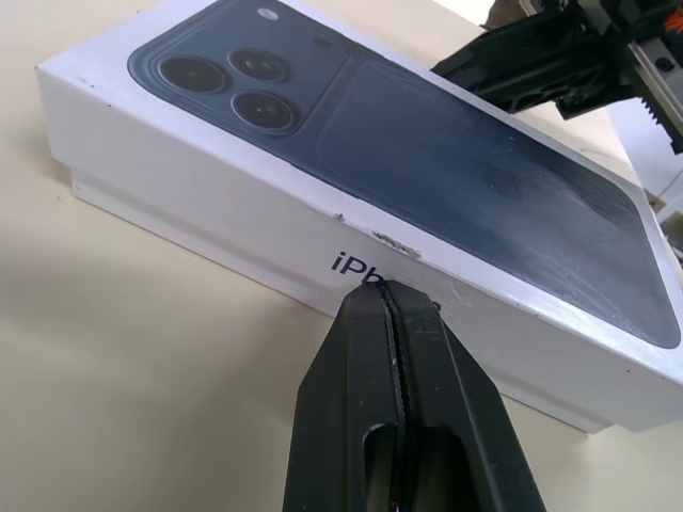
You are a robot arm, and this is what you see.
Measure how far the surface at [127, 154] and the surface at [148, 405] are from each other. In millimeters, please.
around 55 millimeters

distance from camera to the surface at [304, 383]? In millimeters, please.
around 69 millimeters

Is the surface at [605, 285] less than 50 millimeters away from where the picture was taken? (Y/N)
N

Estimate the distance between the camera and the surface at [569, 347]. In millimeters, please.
around 98 millimeters

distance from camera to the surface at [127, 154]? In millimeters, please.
around 94 millimeters

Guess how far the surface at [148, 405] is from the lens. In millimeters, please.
around 86 millimeters

